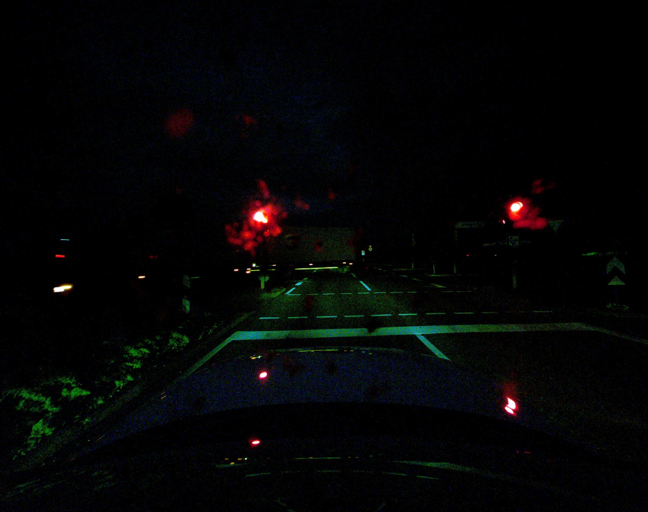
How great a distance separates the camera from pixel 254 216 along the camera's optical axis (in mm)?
10334

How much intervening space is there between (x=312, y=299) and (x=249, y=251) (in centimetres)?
1016

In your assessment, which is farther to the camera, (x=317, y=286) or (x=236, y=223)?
(x=236, y=223)

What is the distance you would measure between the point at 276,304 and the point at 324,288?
4111 millimetres

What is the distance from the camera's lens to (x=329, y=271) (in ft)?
81.7

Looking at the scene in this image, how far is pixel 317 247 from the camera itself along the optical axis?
65.0ft

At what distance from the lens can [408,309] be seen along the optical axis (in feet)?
22.2

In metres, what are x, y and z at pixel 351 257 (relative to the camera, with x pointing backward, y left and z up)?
(-20.75, -1.97, -0.21)

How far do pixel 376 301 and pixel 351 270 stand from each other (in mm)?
16989

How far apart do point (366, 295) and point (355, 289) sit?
188 centimetres

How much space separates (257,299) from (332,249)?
39.3 ft

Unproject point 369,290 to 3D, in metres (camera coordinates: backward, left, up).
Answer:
(-10.50, -1.76, -1.54)

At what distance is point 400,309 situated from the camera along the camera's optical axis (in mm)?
6724

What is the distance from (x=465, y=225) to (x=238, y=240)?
639 inches

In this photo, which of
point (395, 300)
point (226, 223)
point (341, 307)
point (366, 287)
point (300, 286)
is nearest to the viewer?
point (341, 307)

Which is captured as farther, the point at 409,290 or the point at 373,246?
the point at 373,246

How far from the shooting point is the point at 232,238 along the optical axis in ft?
53.9

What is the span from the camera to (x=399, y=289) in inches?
423

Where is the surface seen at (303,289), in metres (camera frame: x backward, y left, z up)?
(-11.22, 1.14, -1.60)

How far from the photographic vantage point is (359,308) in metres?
6.98

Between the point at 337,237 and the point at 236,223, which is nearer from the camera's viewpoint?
the point at 236,223

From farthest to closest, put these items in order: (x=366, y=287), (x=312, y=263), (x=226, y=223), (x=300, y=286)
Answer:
1. (x=312, y=263)
2. (x=226, y=223)
3. (x=300, y=286)
4. (x=366, y=287)

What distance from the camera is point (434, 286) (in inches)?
454
